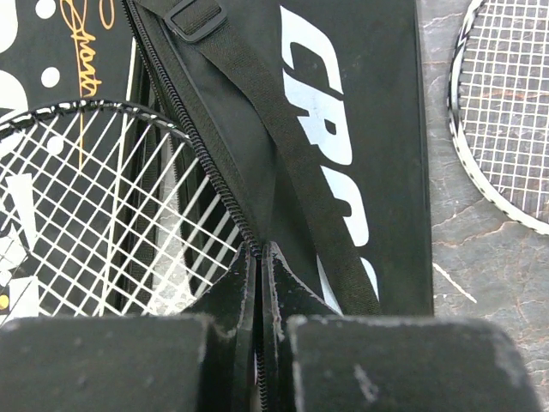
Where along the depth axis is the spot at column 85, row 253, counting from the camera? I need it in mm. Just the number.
293

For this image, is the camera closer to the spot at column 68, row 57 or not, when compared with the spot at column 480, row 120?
nope

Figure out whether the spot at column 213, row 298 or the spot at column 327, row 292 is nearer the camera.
spot at column 213, row 298

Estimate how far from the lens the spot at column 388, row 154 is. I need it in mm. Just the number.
272

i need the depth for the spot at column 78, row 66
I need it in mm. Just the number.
314

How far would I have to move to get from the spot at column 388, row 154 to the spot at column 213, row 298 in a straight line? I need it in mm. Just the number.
216

